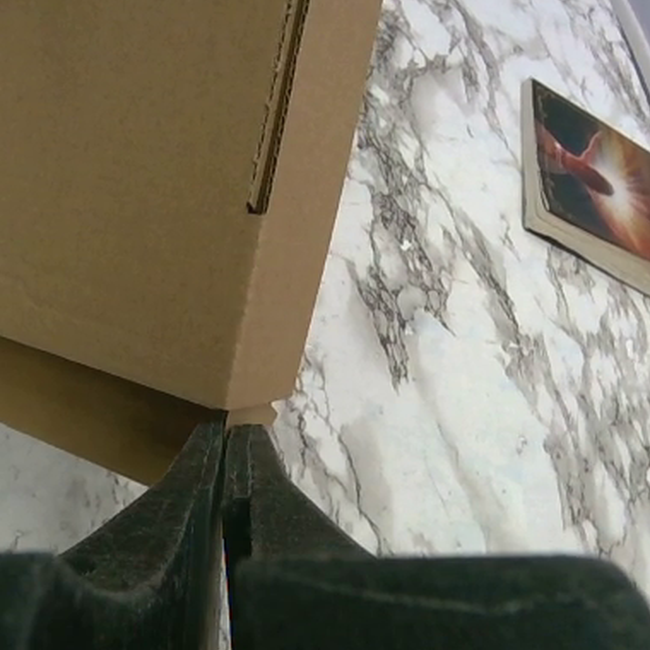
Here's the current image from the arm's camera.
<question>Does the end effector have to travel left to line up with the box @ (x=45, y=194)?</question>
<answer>Yes.</answer>
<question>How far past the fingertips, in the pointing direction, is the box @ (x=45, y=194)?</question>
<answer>5.1 cm forward.</answer>
